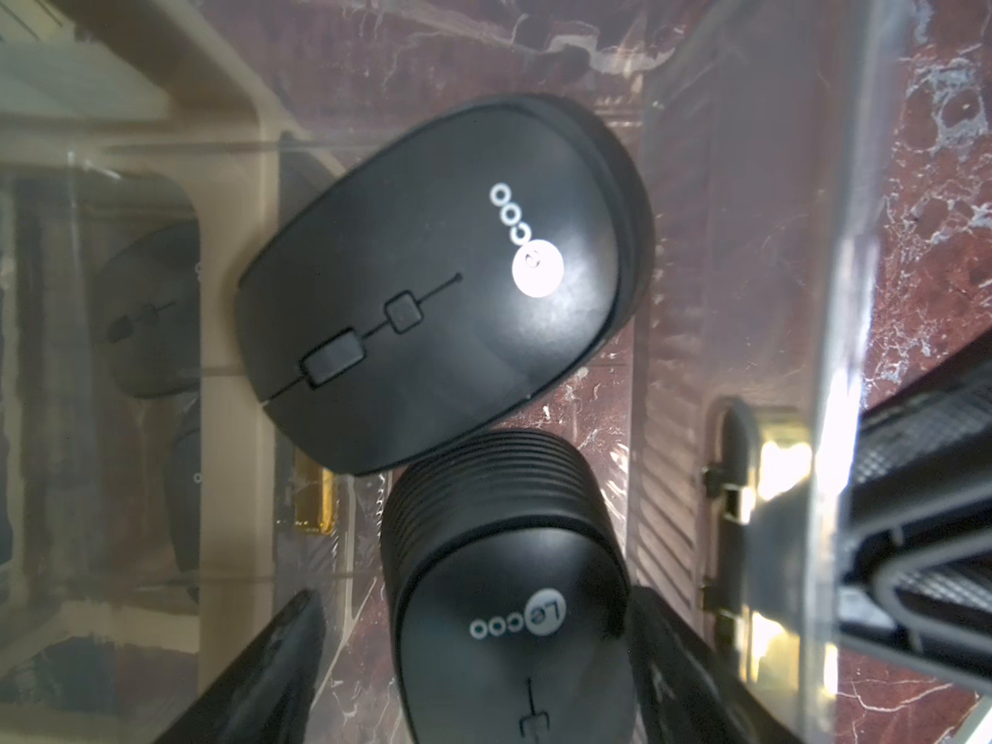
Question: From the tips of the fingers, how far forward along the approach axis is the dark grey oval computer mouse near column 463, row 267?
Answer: Around 18 mm.

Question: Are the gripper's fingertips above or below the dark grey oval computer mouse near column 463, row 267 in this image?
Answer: Below.

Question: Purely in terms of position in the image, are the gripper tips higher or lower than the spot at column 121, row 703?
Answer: Higher.

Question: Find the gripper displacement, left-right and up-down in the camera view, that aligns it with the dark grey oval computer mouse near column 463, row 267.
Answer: Left by 2 mm and up by 68 mm.

